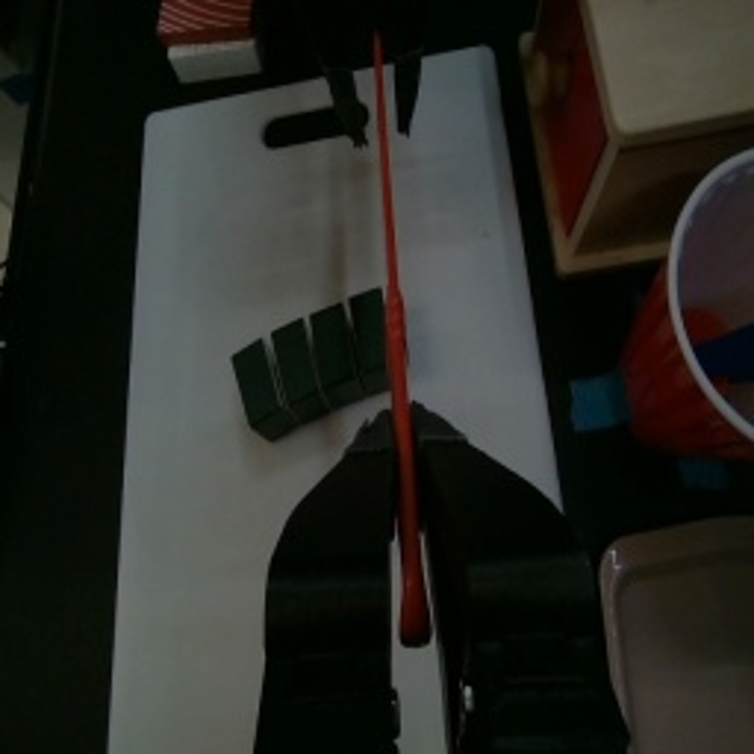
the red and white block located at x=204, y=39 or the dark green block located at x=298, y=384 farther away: The red and white block
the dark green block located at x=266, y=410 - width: 0.021 m
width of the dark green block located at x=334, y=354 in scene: 0.020 m
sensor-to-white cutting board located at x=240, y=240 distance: 0.333 m
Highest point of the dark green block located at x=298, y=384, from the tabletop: 0.041 m
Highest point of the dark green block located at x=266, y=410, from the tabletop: 0.041 m
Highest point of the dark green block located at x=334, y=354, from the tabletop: 0.041 m
